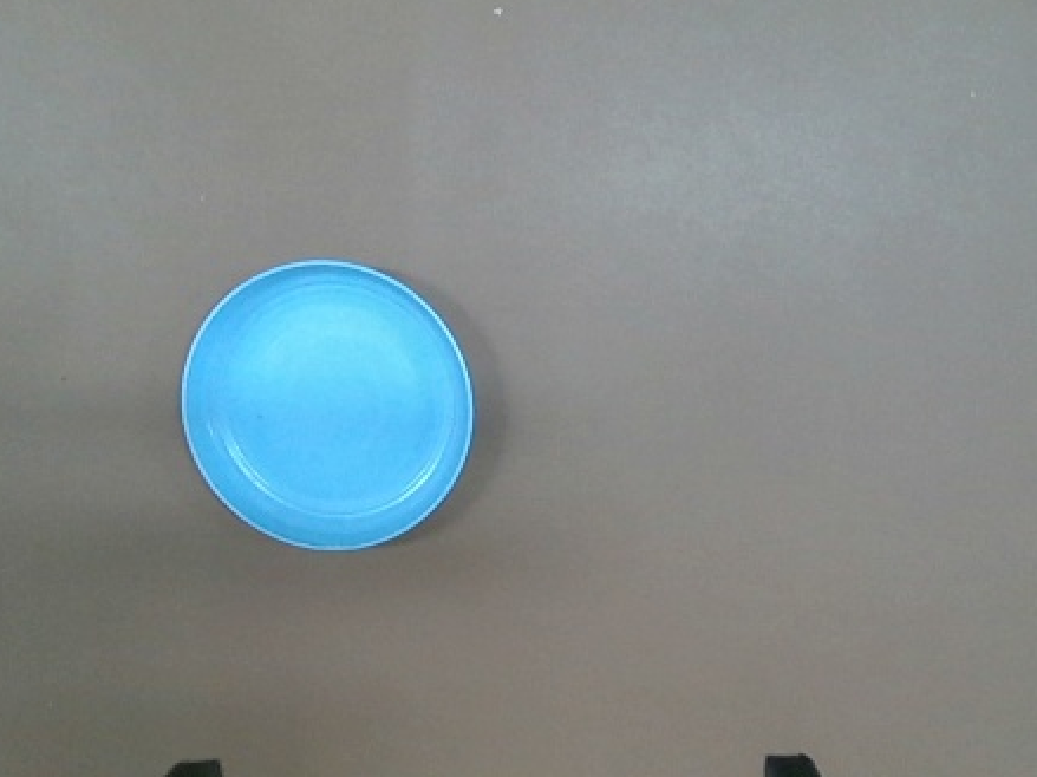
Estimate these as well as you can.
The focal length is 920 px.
The blue plate at 327,383 has a depth from the camera of 63 centimeters.
Edge to edge, the blue plate at 327,383 spans 20 centimeters.
